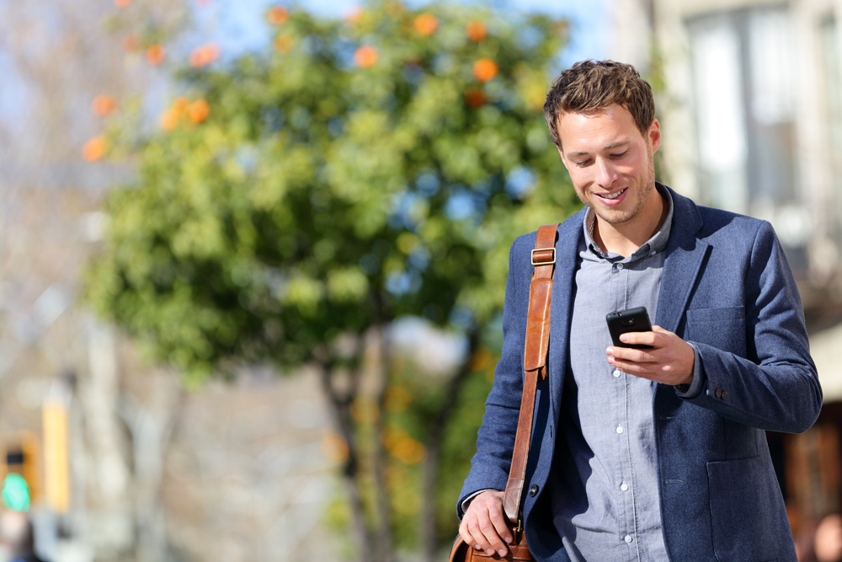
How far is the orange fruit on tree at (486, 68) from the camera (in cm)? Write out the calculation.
Opposite edges: (472, 69), (498, 69)
Real span ≈ 18.3 cm
Span in pixels = 498 − 472 = 26 px
Focal length ≈ 1990 px
Depth = focal length × real span / span in pixels = 1990 × 18.3 / 26 = 1400.7 cm
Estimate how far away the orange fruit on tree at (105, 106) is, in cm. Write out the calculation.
Opposite edges: (91, 104), (116, 104)
Real span ≈ 20.9 cm
Span in pixels = 116 − 91 = 25 px
Depth = focal length × real span / span in pixels = 1990 × 20.9 / 25 = 1663.6 cm
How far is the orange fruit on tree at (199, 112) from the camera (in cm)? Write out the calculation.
Opposite edges: (198, 98), (198, 123)
Real span ≈ 19.0 cm
Span in pixels = 123 − 98 = 25 px
Depth = focal length × real span / span in pixels = 1990 × 19.0 / 25 = 1512.4 cm
